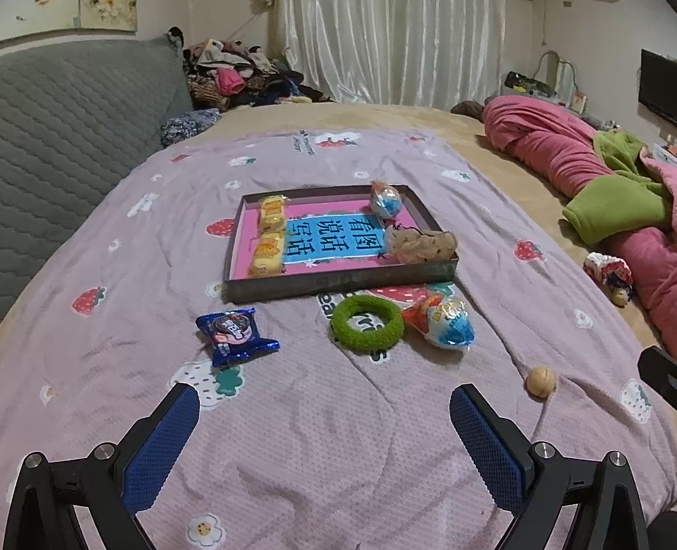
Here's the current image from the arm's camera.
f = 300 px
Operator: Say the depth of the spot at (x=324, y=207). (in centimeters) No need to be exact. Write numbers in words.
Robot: Fifty-three centimetres.
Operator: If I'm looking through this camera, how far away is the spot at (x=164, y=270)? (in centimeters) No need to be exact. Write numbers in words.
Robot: Thirty-nine centimetres.
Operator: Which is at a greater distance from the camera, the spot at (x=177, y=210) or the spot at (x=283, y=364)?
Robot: The spot at (x=177, y=210).
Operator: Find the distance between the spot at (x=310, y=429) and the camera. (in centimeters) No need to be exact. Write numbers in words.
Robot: Twenty-three centimetres.
